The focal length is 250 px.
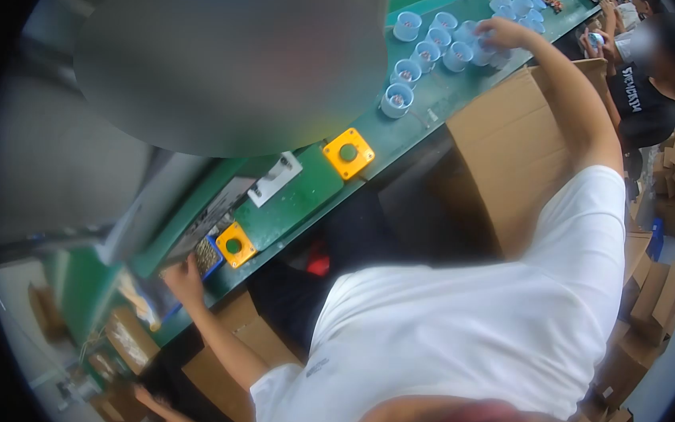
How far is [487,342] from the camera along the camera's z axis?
0.176 metres

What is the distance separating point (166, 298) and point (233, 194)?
561 mm

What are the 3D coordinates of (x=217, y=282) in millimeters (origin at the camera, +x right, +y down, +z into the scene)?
(-275, 162, 490)

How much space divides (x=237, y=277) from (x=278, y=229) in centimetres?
18.2

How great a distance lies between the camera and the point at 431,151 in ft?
3.920

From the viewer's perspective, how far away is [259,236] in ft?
1.347

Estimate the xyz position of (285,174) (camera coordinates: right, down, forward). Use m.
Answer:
(-0.085, -0.058, 0.389)

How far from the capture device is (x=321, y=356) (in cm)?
32.1

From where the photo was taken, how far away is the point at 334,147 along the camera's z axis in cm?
39.4

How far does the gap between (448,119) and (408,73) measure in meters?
0.123

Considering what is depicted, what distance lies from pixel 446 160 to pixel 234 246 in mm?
1068

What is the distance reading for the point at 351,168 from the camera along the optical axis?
397mm

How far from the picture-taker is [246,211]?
1.338 feet

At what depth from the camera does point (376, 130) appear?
0.440 metres

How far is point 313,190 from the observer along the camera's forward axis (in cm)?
39.5

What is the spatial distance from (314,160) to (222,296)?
0.377 meters

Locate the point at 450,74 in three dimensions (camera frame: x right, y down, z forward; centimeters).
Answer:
(24.3, -29.9, 43.2)
